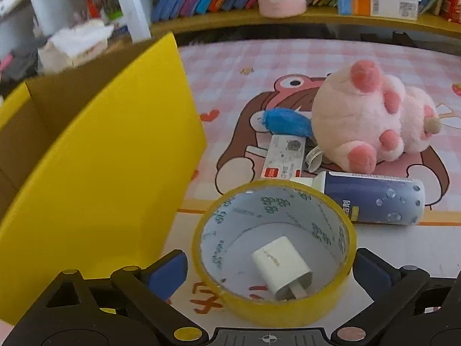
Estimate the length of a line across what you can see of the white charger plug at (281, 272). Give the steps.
Physical span ≈ 2.5 cm
Endpoints: (265, 282), (303, 260)
Span in pixels = √((303 - 265)² + (282 - 260)²) = 44 px
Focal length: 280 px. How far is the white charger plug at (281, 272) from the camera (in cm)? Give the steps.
Distance = focal length · physical span / span in pixels = 280 · 2.5 / 44 = 15.9 cm
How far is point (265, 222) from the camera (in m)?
0.200
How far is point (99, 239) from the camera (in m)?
0.130
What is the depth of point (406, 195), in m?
0.166
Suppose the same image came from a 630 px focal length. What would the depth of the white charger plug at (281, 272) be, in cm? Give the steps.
Distance = focal length · physical span / span in pixels = 630 · 2.5 / 44 = 35.8 cm
